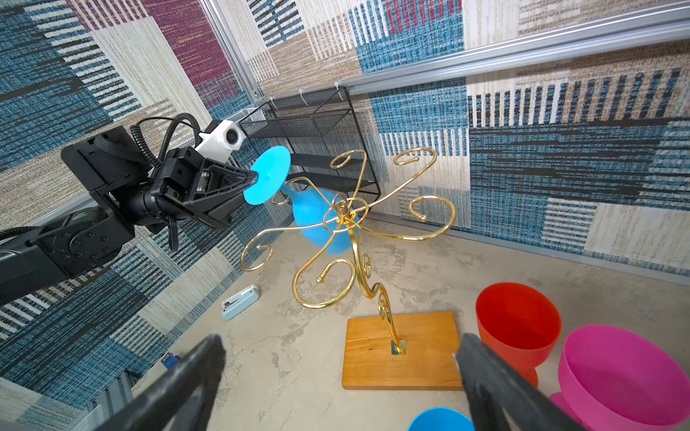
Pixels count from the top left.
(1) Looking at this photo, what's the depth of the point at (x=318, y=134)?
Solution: 20.3 inches
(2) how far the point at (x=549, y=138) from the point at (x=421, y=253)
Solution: 13.1 inches
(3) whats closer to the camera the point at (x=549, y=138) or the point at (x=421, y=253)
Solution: the point at (x=549, y=138)
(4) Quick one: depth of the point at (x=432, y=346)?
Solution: 17.0 inches
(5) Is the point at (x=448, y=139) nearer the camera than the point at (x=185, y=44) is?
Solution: yes
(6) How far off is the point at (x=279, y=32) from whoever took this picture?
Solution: 23.9 inches
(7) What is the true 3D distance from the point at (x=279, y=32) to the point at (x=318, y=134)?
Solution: 11.8 inches
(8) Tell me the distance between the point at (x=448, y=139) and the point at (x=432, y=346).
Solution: 15.4 inches
